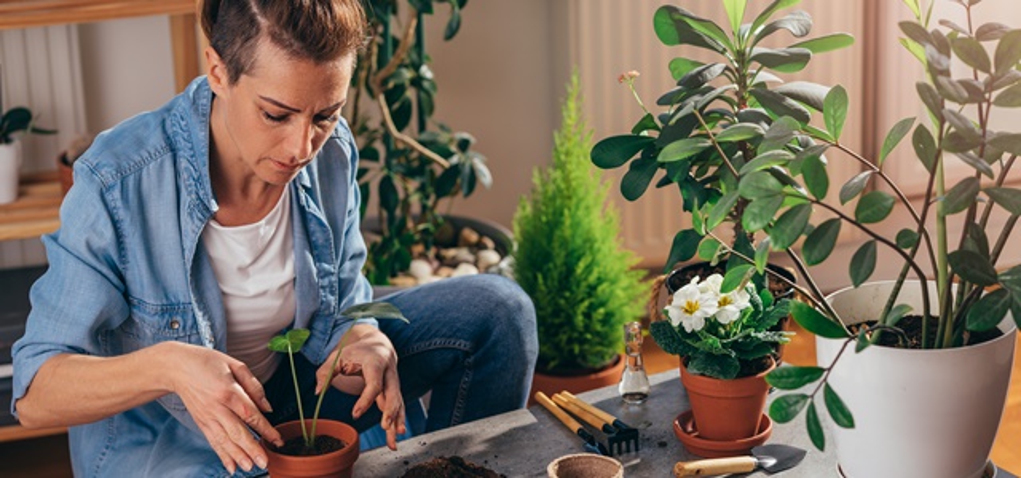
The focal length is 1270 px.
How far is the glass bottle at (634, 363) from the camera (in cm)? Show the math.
Edge pixels: (634, 321), (634, 404)
Real size ≈ 11.3 cm
Size in pixels = 404 - 321 = 83 px
Depth = focal length · real size / size in pixels = 1270 · 11.3 / 83 = 172.9 cm
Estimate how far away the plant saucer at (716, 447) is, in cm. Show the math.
Edge pixels: (673, 429), (771, 434)
Real size ≈ 12.2 cm
Size in pixels = √((771 - 673)² + (434 - 429)²) = 98 px
Depth = focal length · real size / size in pixels = 1270 · 12.2 / 98 = 158.1 cm
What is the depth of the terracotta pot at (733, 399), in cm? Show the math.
Edge pixels: (679, 366), (776, 366)
Real size ≈ 11.8 cm
Size in pixels = 776 - 679 = 97 px
Depth = focal length · real size / size in pixels = 1270 · 11.8 / 97 = 154.5 cm
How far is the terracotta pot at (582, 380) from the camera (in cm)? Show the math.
Edge pixels: (531, 390), (625, 366)
Real size ≈ 20.3 cm
Size in pixels = √((625 - 531)² + (390 - 366)²) = 97 px
Depth = focal length · real size / size in pixels = 1270 · 20.3 / 97 = 265.8 cm
